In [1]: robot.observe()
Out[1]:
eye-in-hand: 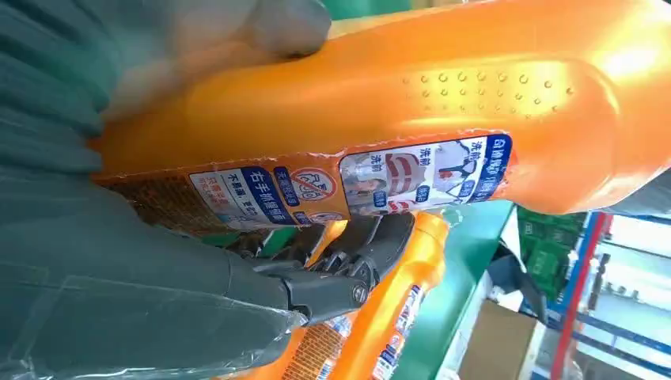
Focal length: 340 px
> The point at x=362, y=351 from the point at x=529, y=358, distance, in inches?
27.2
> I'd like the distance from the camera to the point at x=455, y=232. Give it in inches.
23.3
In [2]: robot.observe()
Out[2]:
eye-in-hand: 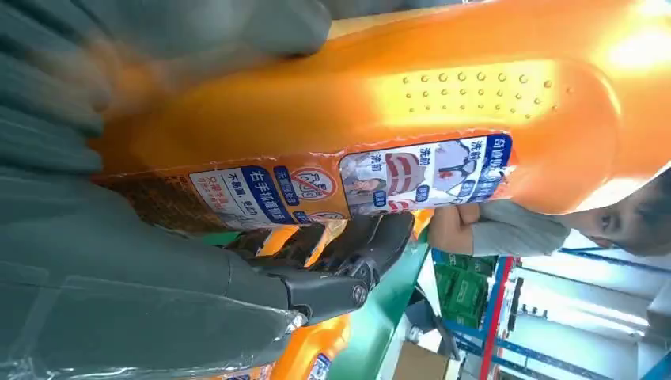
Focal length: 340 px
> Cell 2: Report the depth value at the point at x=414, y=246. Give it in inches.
31.2
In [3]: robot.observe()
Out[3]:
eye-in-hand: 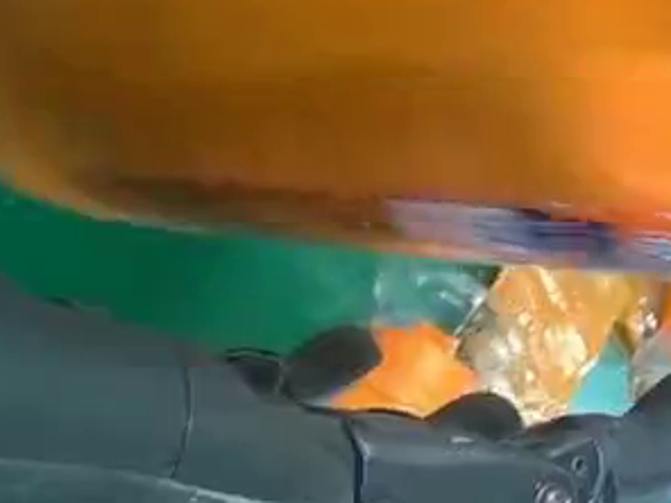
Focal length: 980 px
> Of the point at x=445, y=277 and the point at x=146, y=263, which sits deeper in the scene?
point at x=445, y=277
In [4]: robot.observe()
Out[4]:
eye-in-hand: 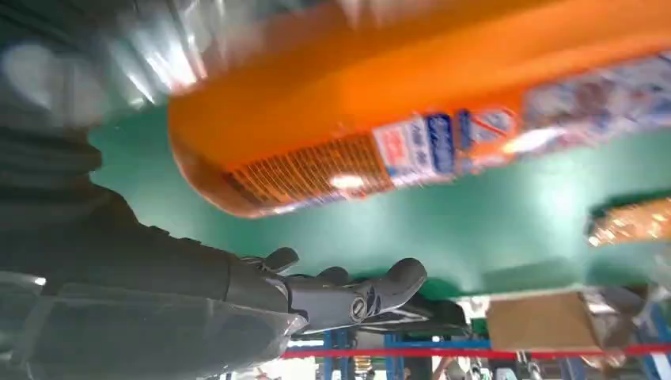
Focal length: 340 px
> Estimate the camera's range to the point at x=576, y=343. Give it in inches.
30.9
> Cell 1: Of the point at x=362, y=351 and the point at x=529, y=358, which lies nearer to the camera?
point at x=362, y=351
